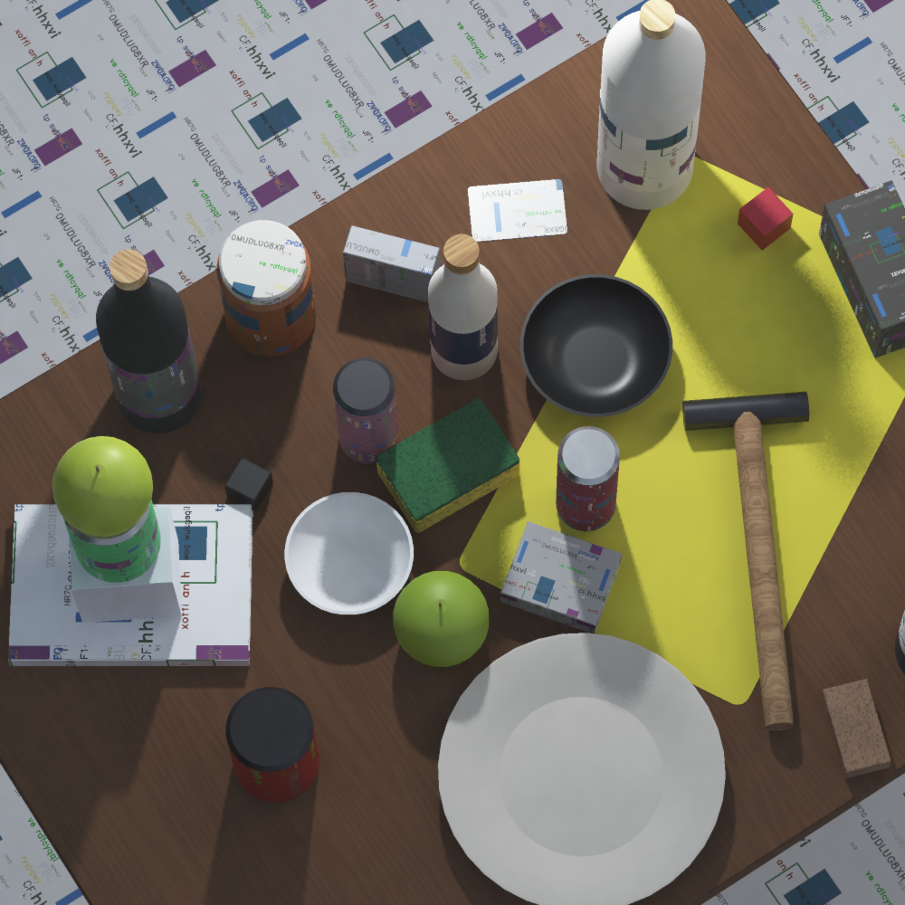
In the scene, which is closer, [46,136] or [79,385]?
[79,385]

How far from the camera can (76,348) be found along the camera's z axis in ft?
14.213

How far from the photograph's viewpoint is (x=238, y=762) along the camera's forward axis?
324.5 cm

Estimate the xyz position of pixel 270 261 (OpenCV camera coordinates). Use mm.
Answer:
(-158, -165, 3353)

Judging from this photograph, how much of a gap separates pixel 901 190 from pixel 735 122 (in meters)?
0.880

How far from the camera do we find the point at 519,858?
3301 mm

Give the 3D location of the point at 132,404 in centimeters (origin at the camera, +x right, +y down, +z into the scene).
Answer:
(-28.0, -4.2, 338.5)

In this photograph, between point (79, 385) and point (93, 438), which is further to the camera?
point (79, 385)

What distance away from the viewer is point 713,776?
3.313 meters

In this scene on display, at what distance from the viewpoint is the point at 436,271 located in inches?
131.54

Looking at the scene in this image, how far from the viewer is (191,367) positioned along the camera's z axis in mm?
3366

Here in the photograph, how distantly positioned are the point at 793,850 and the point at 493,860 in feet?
2.957

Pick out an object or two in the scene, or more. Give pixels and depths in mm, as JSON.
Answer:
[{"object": "card", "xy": [517, 210], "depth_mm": 3512}, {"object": "bottle", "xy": [650, 107], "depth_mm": 3301}]

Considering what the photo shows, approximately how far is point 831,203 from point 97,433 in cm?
68.4

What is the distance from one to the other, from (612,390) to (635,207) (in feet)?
0.587

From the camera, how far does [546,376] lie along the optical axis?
3445mm

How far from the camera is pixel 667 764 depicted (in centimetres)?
333.3
